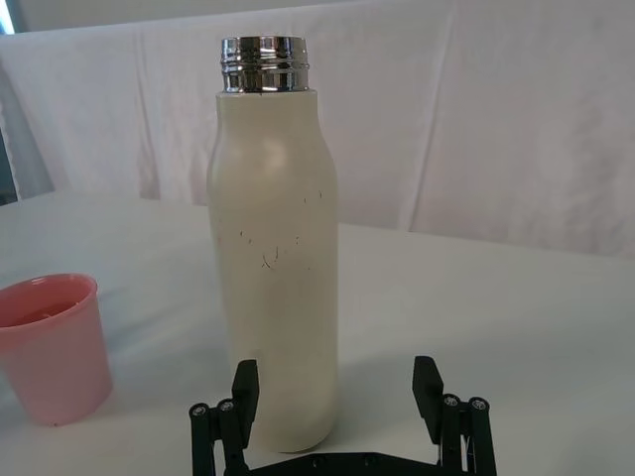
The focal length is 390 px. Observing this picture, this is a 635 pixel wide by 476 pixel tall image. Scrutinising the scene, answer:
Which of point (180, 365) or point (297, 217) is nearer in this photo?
point (297, 217)

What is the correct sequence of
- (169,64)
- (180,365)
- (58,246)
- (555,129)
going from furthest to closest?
(169,64) → (58,246) → (555,129) → (180,365)

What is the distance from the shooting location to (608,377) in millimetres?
288

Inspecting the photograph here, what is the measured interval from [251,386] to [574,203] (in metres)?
0.525

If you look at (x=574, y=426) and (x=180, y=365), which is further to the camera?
(x=180, y=365)

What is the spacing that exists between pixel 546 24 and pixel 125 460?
58.9 cm

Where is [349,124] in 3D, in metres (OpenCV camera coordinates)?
(0.043, -0.181, 0.589)

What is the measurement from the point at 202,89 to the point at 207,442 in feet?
2.116

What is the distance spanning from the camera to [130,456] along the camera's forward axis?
0.763 feet

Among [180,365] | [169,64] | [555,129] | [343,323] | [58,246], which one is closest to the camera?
[180,365]

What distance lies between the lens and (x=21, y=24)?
3.391ft

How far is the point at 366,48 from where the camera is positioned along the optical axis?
0.540 metres

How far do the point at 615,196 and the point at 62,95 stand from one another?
986 mm

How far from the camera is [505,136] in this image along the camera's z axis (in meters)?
0.515

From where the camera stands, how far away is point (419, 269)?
46.0 centimetres

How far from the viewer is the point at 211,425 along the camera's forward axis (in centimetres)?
14.5

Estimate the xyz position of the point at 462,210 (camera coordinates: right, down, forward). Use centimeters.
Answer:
(20.8, -4.9, 57.2)

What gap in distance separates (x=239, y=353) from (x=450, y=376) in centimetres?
16.6

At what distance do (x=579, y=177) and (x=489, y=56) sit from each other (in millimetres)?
194

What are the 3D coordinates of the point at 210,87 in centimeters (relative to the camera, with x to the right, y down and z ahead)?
(-18.6, -26.4, 65.6)

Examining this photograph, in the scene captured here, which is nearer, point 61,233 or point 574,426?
point 574,426

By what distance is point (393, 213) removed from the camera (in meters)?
0.614

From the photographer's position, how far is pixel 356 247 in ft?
1.724
